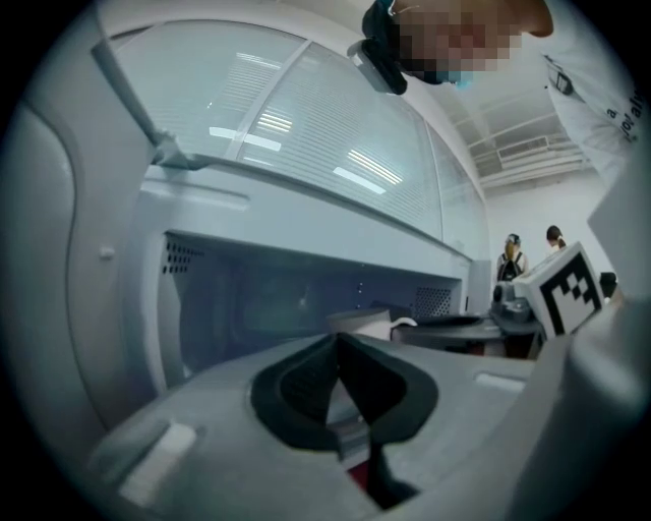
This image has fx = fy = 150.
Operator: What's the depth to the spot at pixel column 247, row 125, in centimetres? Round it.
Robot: 39cm
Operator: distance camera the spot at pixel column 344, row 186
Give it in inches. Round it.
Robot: 22in
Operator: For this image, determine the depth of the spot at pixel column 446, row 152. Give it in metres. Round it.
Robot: 1.23m
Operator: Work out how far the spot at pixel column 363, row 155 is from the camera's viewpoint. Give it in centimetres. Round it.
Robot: 63cm
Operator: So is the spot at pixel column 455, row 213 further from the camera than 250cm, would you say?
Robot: no
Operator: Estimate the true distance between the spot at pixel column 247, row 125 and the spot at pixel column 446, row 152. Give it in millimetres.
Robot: 1926mm
